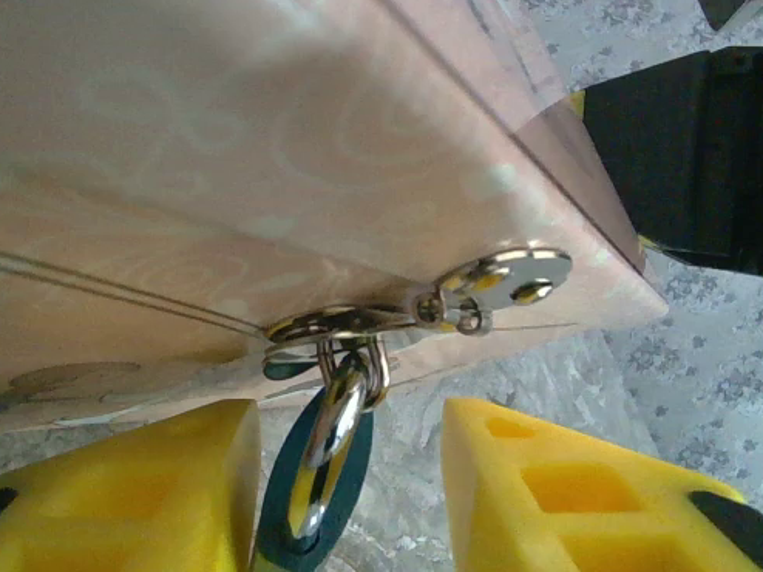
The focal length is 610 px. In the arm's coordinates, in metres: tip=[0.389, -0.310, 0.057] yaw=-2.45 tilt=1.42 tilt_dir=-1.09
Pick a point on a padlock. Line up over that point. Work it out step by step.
Padlock: at (320, 472)
Spot straight below the gripper: (351, 430)
Gap right in the image ≈ -0.002 m
Gap up in the image ≈ -0.007 m
Image right, in the arm's axes = (cos(yaw), sin(yaw)) = (cos(-2.45), sin(-2.45)) = (-0.770, -0.638)
Image up, in the arm's axes = (-sin(yaw), cos(yaw)) = (0.638, -0.770)
Move = gap right × image right + gap up × image up = -0.002 × (-0.770, -0.638) + (-0.007) × (0.638, -0.770) = (-0.003, 0.007) m
Goal = tip + move = (0.389, -0.310) + (-0.003, 0.007) = (0.386, -0.303) m
Distance to move = √((-0.003)² + 0.007²) = 0.008 m
Already lined up (within 0.02 m)? 0.008 < 0.02, so yes
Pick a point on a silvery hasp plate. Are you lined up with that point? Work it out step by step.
Silvery hasp plate: at (505, 279)
Spot straight below the gripper: (351, 430)
Gap right in the image ≈ -0.003 m
Gap up in the image ≈ 0.013 m
Image right, in the arm's axes = (cos(yaw), sin(yaw)) = (cos(-2.45), sin(-2.45)) = (-0.770, -0.638)
Image up, in the arm's axes = (-sin(yaw), cos(yaw)) = (0.638, -0.770)
Move = gap right × image right + gap up × image up = -0.003 × (-0.770, -0.638) + 0.013 × (0.638, -0.770) = (0.011, -0.008) m
Goal = tip + move = (0.389, -0.310) + (0.011, -0.008) = (0.400, -0.318) m
Distance to move = √(0.011² + (-0.008)²) = 0.014 m
Lined up (within 0.02 m)? 0.014 < 0.02, so yes
